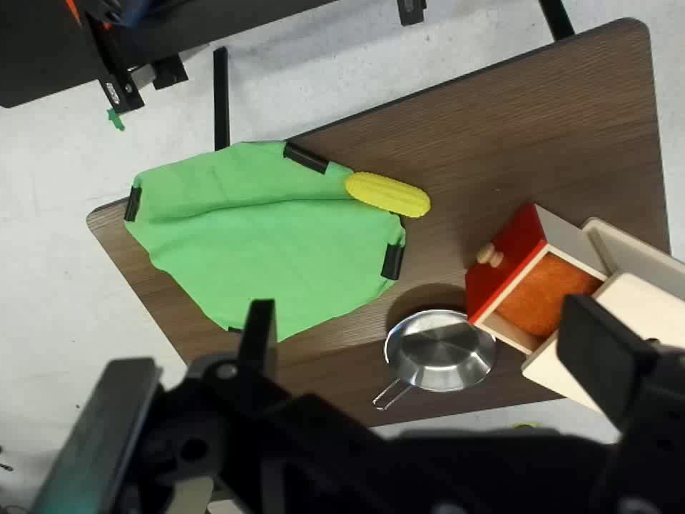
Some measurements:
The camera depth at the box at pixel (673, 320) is 402 mm.
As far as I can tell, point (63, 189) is 1474 mm from the camera.
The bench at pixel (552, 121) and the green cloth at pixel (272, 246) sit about 334 mm from each other.
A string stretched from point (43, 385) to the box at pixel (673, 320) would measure 2144 mm.
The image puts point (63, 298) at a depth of 1711 mm.
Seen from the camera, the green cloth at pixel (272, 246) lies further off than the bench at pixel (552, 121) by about 121 mm.
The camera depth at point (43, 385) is 1975 mm.
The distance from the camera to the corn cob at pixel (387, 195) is 554 mm.
